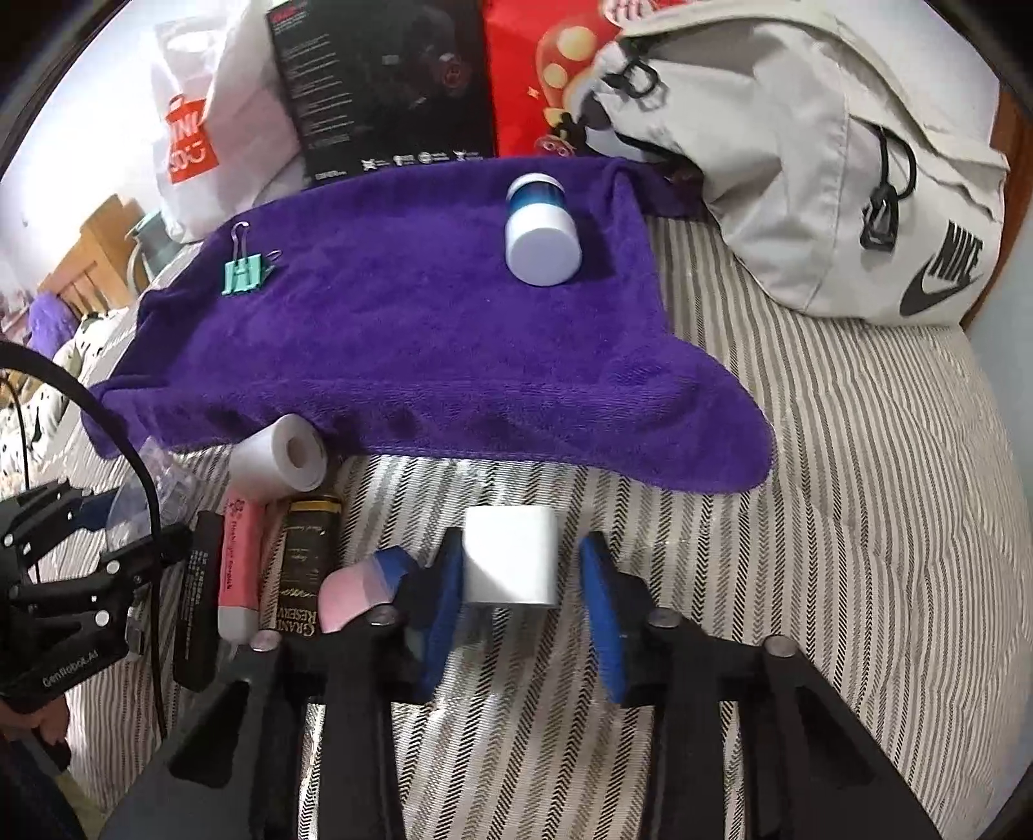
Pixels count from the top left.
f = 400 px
Q: Someone told to hand over the left one of the white charger at pixel (x=511, y=543) and the small white cylinder at pixel (x=281, y=462), as seen in this photo, gives the white charger at pixel (x=511, y=543). Was that wrong?
Options: yes | no
A: yes
Q: If this photo were rotated 360 degrees, which side would the teal binder clip at pixel (x=245, y=273) be on, left or right?
Options: left | right
A: left
Q: Which way do you tap the teal binder clip at pixel (x=245, y=273), right or left in this view, to open the gap between it and the white charger at pixel (x=511, y=543)?
Options: left | right
A: left
